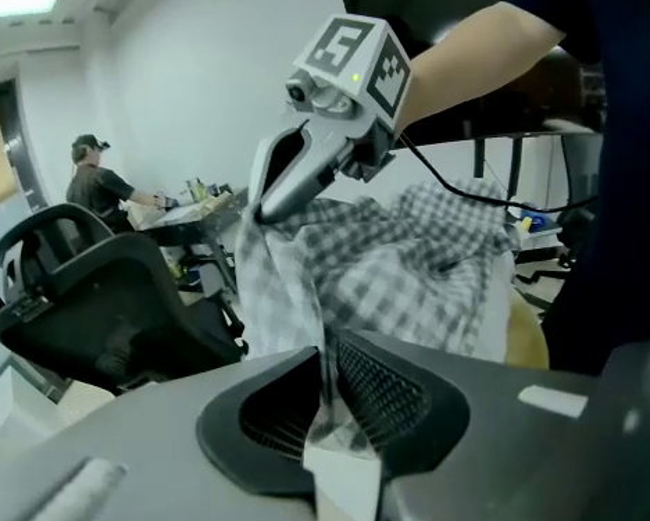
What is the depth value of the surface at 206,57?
Approximately 33.3 inches.
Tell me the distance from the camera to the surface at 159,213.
58.1 inches.
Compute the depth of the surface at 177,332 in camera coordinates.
19.9 inches or so.
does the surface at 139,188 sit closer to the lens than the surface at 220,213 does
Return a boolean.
False
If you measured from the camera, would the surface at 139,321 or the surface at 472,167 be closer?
The surface at 139,321.
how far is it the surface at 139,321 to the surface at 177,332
My estimate is 4.2 inches.
